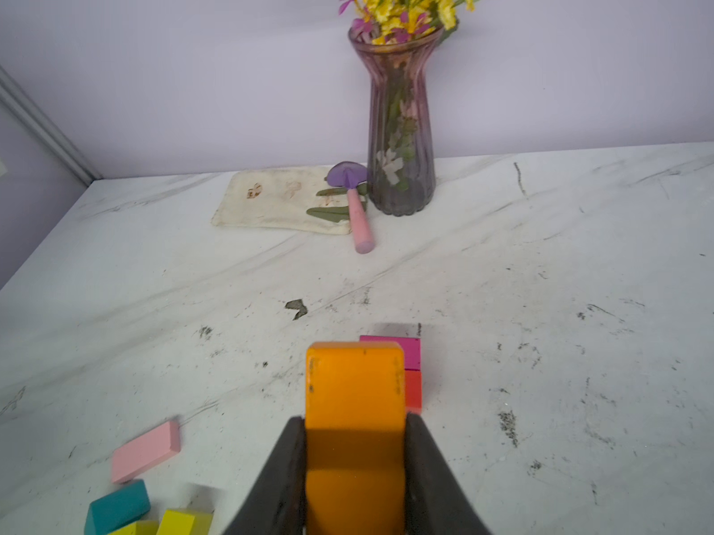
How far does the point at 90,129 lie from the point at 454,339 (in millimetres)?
741

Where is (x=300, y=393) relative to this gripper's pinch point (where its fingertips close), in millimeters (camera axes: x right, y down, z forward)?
(-59, 79, 232)

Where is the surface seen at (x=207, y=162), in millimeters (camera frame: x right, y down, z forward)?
(-294, -195, 581)

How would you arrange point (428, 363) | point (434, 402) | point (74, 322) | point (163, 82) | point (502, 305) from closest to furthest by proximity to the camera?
point (434, 402), point (428, 363), point (502, 305), point (74, 322), point (163, 82)

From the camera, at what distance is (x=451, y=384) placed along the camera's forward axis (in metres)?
0.31

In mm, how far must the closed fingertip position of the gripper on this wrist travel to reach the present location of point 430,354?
253

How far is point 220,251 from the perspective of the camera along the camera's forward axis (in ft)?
1.51

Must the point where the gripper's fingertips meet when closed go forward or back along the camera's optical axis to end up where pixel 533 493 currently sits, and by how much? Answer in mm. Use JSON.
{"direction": "forward", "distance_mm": 162}

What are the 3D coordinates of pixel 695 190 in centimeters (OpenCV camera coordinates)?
(44.2, -9.5, 39.8)

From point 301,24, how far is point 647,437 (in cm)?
57.0

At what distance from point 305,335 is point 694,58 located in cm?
59.7

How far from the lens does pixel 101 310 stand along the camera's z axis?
43.2 cm

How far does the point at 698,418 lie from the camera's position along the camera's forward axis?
10.61 inches

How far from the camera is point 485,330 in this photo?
33.8 centimetres

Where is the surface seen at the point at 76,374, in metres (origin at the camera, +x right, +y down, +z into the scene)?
(-0.357, 0.127, 0.380)

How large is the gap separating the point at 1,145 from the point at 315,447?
791 mm

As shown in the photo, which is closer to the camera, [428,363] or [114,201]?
[428,363]

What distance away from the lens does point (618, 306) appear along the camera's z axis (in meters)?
0.33

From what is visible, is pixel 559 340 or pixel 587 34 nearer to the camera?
pixel 559 340

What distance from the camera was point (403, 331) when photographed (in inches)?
13.77

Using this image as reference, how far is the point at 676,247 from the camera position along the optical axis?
0.36 meters

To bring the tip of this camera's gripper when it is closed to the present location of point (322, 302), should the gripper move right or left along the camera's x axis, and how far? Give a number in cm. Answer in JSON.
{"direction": "left", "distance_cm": 4.1}

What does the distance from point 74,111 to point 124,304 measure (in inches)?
15.27

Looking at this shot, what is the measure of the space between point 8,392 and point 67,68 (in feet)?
1.55

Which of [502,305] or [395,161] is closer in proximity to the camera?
[502,305]

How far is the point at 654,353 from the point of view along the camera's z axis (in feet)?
0.99

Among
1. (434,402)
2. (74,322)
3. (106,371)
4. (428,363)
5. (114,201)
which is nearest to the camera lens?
(434,402)
